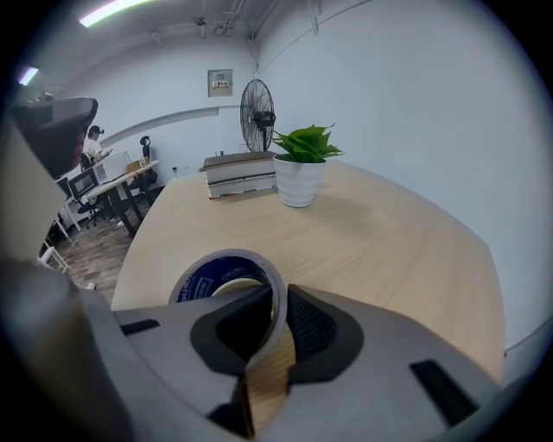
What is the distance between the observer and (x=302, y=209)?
272 mm

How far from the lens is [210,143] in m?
2.147

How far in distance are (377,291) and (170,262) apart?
27.6 centimetres

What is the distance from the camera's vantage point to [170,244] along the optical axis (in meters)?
0.179

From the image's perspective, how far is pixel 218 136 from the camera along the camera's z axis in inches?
83.89

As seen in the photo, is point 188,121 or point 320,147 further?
point 188,121

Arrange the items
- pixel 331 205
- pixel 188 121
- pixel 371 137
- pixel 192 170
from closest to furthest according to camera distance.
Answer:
pixel 331 205
pixel 371 137
pixel 188 121
pixel 192 170

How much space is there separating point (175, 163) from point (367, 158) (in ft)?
9.926

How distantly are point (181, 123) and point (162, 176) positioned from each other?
111.8 cm

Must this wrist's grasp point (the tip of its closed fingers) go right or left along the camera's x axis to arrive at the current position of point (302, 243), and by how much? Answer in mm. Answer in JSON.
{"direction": "right", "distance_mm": 42}

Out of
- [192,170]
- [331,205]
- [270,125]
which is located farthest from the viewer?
[192,170]

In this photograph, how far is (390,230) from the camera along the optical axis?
0.723 feet

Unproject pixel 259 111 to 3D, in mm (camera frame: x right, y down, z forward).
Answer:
(-192, -1059, 1036)

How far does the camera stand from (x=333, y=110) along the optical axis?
32.30 inches

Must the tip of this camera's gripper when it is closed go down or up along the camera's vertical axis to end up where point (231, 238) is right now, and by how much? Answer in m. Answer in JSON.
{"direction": "up", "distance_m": 0.026}

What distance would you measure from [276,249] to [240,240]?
0.191 feet

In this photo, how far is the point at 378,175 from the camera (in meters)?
0.603

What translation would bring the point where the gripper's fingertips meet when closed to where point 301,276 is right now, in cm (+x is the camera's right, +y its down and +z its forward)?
(3.4, 1.3, 4.1)

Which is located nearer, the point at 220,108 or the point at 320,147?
the point at 320,147

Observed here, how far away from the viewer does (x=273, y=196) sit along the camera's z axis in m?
0.318

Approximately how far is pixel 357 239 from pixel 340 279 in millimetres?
89

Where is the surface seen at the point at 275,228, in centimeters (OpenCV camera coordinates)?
(-0.7, 1.1, 21.9)

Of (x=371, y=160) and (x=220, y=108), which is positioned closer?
(x=371, y=160)

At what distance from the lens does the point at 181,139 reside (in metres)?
1.866

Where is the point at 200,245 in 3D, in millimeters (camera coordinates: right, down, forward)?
(-121, 37, 183)

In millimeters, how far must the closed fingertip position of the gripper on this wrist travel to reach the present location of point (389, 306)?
140

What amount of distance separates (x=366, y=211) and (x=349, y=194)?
88mm
